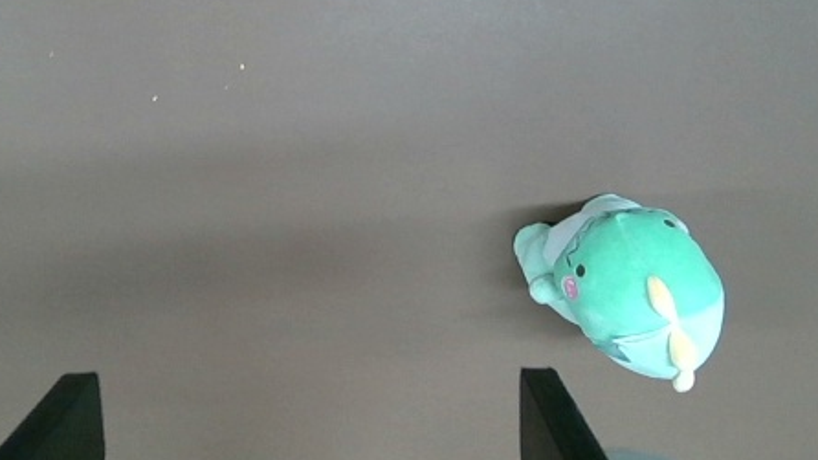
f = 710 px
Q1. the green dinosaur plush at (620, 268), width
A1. The width of the green dinosaur plush at (620, 268) is 10.0 cm.

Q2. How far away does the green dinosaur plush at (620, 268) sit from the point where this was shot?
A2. The scene depth at the green dinosaur plush at (620, 268) is 45.3 cm.

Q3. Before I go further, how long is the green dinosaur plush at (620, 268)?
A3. The overall length of the green dinosaur plush at (620, 268) works out to 14.1 cm.

